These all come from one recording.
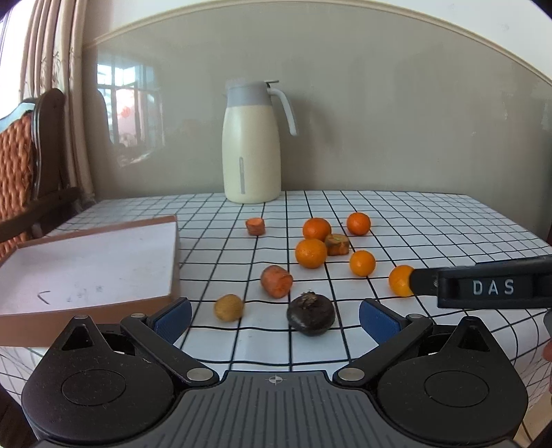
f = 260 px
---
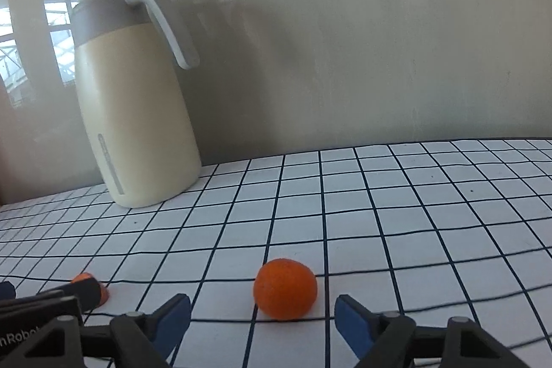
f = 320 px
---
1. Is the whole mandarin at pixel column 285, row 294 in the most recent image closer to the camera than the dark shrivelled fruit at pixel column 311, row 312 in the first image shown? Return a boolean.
true
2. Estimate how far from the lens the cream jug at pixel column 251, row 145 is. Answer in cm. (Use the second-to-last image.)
51.0 cm
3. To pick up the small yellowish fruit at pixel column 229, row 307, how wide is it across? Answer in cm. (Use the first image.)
2.8 cm
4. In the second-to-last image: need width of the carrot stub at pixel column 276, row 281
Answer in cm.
3.4 cm
